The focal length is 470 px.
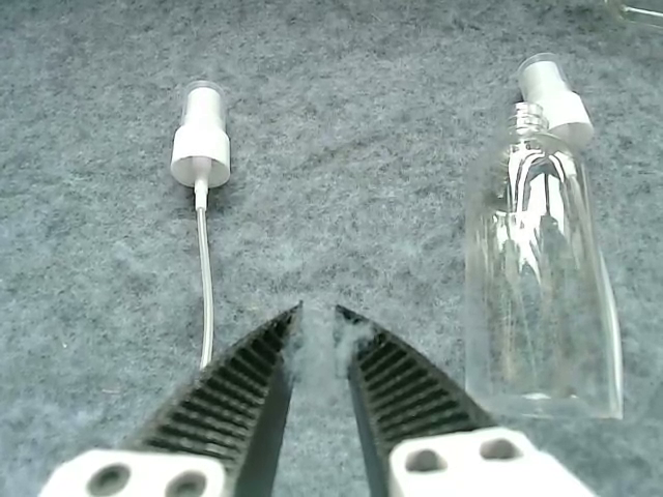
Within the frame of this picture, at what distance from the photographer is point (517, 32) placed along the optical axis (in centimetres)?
23.1

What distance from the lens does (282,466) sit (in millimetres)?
154

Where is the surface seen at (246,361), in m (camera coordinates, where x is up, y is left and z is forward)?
(-0.027, 0.020, 0.111)

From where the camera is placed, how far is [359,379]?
106mm

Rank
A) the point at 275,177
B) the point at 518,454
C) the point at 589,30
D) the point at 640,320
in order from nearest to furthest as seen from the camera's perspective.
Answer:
the point at 518,454, the point at 640,320, the point at 275,177, the point at 589,30

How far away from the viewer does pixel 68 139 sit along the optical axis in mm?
217

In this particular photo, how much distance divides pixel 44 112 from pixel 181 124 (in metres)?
0.080

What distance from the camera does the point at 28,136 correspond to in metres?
0.219

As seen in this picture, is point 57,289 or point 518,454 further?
point 57,289

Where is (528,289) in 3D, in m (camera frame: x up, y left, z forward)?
(-0.016, -0.074, 0.175)

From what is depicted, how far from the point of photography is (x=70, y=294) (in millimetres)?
183

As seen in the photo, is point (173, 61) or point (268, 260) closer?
point (268, 260)

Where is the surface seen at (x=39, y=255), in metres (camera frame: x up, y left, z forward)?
(-0.003, 0.119, 0.192)

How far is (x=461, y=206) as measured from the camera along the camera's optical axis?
192 mm

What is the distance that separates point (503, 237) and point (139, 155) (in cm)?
16.1

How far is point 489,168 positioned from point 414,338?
0.080 meters

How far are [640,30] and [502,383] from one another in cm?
19.0

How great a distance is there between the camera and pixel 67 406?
16.5cm

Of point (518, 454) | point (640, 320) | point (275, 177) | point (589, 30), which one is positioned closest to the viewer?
point (518, 454)

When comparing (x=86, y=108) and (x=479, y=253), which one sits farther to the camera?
(x=86, y=108)

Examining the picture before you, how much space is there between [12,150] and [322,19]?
162 mm

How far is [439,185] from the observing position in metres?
0.197

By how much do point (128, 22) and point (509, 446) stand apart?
10.47 inches
